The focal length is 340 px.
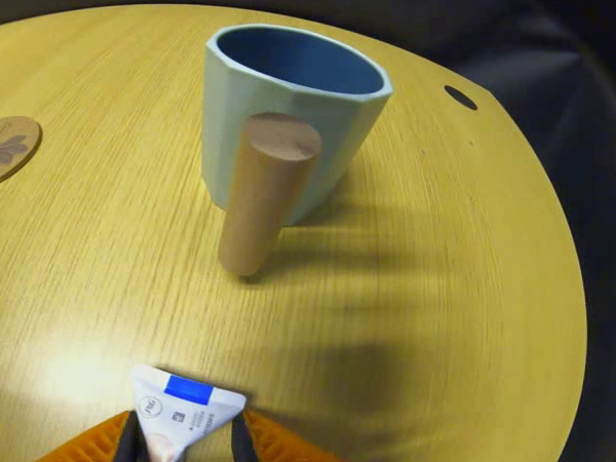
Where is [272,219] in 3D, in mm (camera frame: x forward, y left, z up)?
(102, 11, 4)

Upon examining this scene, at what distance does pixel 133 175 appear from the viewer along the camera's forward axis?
173 mm

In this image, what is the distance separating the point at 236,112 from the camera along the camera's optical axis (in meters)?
0.111

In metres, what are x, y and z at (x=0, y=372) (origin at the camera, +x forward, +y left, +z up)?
(0.091, 0.142, -0.075)

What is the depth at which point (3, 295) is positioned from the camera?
0.366 ft

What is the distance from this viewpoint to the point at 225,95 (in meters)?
0.107

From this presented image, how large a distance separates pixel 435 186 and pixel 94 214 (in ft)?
0.794

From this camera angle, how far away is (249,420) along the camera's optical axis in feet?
0.378

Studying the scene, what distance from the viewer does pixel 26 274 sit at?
12.2 cm

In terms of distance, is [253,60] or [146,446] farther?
[253,60]

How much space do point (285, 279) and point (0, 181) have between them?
195 millimetres

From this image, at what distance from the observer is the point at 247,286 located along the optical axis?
6.25 inches

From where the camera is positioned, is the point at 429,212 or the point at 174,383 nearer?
the point at 174,383

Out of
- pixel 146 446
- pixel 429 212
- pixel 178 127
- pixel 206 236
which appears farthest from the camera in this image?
pixel 429 212

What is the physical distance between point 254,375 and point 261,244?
0.072 metres

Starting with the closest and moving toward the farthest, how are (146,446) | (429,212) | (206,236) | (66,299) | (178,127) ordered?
(146,446), (66,299), (206,236), (178,127), (429,212)

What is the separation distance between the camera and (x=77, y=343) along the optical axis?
11.6 cm

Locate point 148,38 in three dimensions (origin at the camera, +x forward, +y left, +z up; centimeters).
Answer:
(27.5, 14.1, 25.0)

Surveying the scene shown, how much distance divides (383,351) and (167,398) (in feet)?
0.371

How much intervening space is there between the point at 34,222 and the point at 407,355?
228 millimetres

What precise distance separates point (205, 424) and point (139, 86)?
26.9 centimetres

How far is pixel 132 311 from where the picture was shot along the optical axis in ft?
0.437

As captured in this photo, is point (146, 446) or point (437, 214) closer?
point (146, 446)
